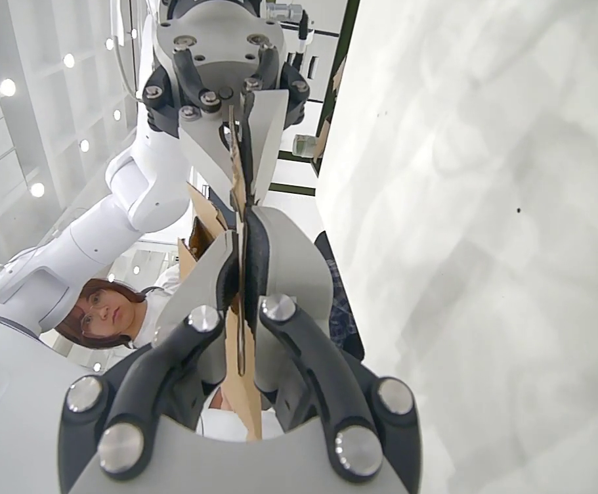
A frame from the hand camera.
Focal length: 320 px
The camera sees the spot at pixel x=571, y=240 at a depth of 178 millimeters.
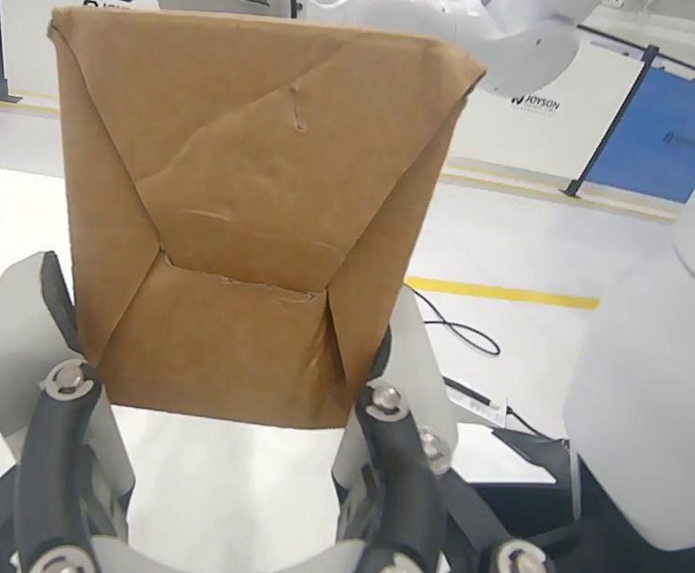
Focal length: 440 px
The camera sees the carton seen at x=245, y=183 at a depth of 84 millimeters.
